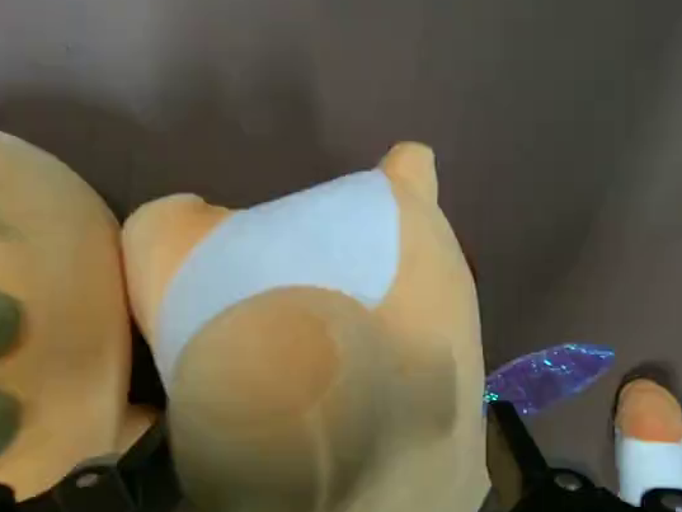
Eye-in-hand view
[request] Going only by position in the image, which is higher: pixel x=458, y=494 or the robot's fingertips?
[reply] The robot's fingertips
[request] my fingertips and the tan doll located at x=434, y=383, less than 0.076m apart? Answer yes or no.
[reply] Yes
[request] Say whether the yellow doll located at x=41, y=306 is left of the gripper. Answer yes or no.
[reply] Yes
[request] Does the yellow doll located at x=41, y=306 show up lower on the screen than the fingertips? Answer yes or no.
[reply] No
